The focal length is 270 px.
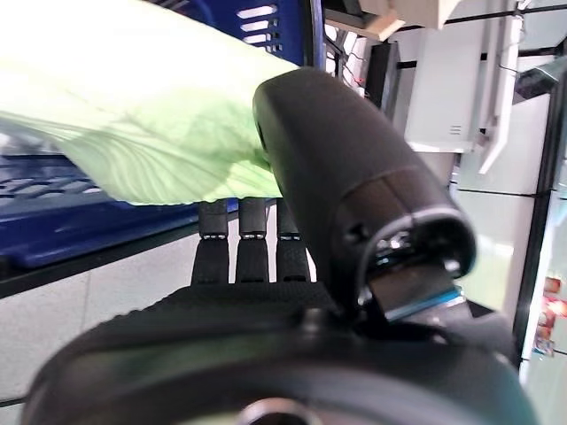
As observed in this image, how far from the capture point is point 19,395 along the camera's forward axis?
39.4cm

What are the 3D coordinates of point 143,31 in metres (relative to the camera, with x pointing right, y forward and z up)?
(-0.060, 0.119, 0.078)

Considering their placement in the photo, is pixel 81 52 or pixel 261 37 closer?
pixel 81 52

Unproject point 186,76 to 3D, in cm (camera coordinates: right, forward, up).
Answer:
(-4.3, 12.4, 6.0)

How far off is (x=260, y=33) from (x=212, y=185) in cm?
31.6

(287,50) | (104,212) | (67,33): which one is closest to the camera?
(67,33)

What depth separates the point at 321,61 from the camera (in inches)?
13.96

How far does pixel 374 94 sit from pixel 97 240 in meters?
1.596

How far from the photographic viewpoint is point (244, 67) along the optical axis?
0.134 metres

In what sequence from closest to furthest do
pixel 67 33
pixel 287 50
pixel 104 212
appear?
pixel 67 33 < pixel 104 212 < pixel 287 50

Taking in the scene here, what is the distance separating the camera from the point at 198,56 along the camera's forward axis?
4.98 inches

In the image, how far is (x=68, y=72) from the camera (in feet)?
0.353

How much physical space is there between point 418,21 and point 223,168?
1.251ft

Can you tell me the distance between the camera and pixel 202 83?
0.126 metres

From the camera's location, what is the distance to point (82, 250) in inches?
5.91

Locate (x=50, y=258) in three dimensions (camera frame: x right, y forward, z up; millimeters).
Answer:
(-116, 136, -26)

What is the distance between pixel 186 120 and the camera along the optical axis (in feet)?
0.414

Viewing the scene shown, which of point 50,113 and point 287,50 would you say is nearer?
point 50,113

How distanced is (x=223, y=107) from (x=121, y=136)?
4.8 cm

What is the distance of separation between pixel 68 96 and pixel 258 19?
323mm

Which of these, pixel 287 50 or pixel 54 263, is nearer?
pixel 54 263

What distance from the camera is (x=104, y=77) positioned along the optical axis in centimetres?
11.2

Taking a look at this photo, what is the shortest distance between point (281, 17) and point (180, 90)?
0.296 metres
